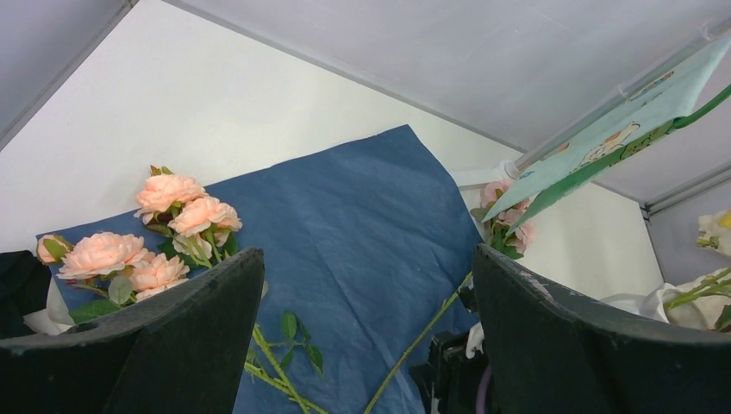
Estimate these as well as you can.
**Question:** Need the camera-distance difference: the spot at 17,163 minus the spot at 516,353. Measure in m.
**Answer:** 0.314 metres

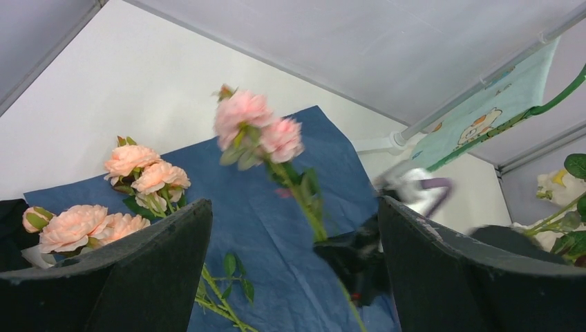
**Question:** Need the camera-distance difference: the spot at 315,120 minus the spot at 296,245. Measure in m.
**Answer:** 0.163 metres

